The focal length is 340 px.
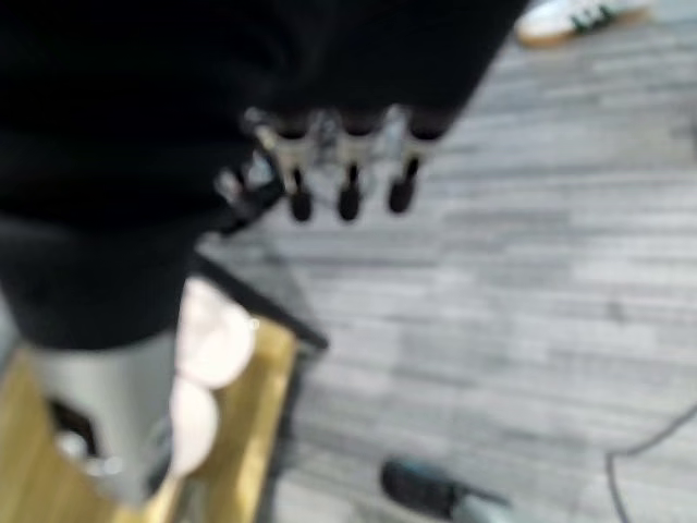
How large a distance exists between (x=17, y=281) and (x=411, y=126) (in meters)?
0.112

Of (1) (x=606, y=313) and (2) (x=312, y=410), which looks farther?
(2) (x=312, y=410)

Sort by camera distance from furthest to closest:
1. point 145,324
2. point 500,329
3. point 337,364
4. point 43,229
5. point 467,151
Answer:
point 467,151 → point 337,364 → point 500,329 → point 145,324 → point 43,229

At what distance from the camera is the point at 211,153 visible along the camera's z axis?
0.219ft

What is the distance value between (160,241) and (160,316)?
0.031 metres

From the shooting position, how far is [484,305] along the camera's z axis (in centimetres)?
62.9

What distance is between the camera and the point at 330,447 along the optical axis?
628 millimetres

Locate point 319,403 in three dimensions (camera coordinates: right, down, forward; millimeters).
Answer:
(-24, 244, 667)

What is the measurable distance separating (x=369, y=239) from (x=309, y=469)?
0.479m

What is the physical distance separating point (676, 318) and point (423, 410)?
41.1cm

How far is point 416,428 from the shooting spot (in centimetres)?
59.1

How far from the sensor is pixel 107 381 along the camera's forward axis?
0.111 meters

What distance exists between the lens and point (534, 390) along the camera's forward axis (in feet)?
1.812

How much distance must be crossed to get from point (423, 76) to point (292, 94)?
0.032 meters

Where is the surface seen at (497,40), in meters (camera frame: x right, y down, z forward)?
(0.038, -0.054, 0.078)

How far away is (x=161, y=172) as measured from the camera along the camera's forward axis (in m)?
0.066

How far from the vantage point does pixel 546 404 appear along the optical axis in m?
0.540

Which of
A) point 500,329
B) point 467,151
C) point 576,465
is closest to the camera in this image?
point 576,465

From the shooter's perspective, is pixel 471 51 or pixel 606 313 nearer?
pixel 471 51

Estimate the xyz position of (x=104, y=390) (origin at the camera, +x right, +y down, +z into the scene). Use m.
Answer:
(-0.075, 0.037, 0.113)

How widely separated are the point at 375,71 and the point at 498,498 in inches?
24.35

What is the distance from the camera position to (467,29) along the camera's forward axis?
72 mm

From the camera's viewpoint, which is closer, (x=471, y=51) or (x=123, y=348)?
(x=471, y=51)
